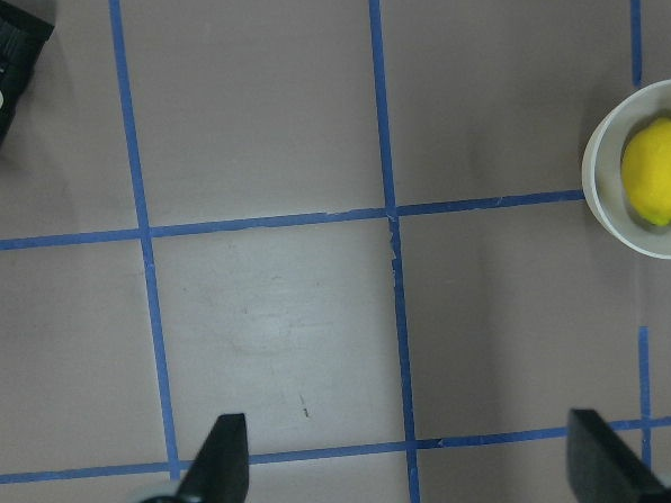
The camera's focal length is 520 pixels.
<question>Project the fingertip-to-lemon located at (661, 153) vector onto the approach axis: how long is it?</question>
<answer>Around 30.1 cm</answer>
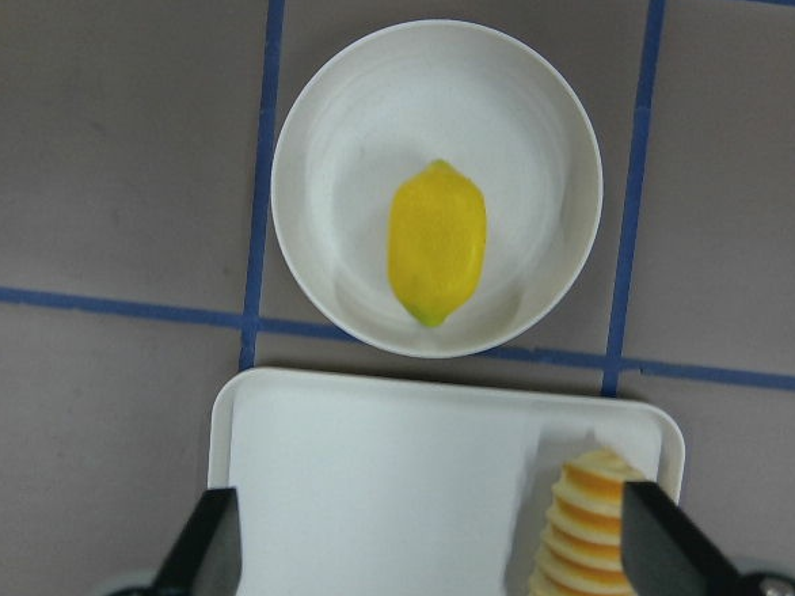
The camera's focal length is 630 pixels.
<question>Project the fingertip-to-lemon located at (438, 207) vector onto the approach axis: how long is it?</question>
<answer>Around 19.9 cm</answer>
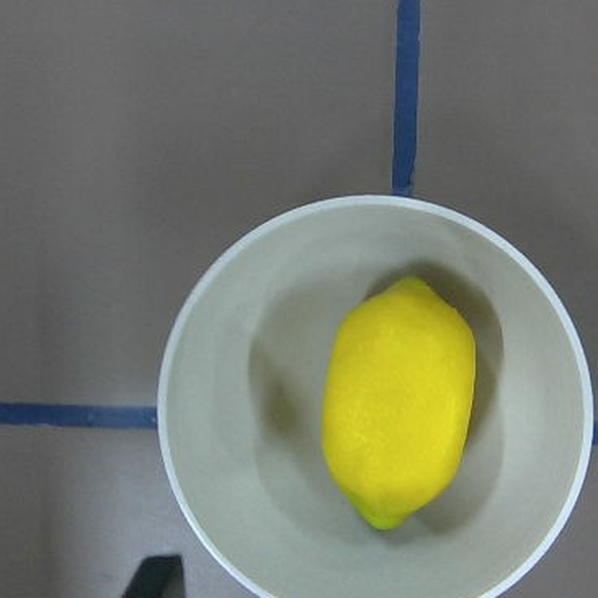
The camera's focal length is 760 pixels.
<question>Project the fingertip-to-lemon located at (401, 383) vector onto the approach axis: how long is it?</question>
<answer>Around 11.3 cm</answer>
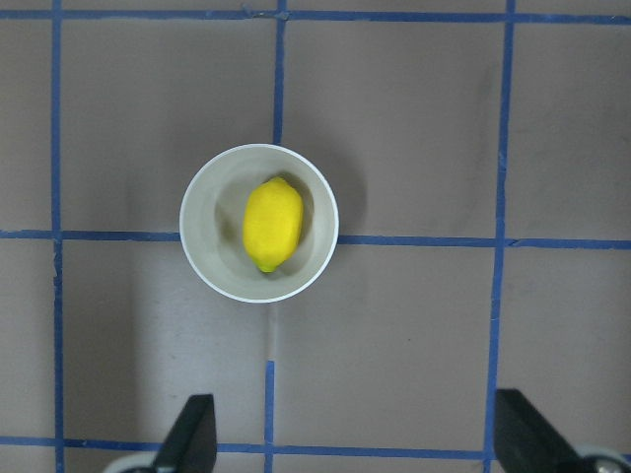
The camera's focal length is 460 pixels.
<question>Project the fingertip-to-bowl located at (218, 192) vector onto the approach axis: how long is it?</question>
<answer>Around 31.8 cm</answer>
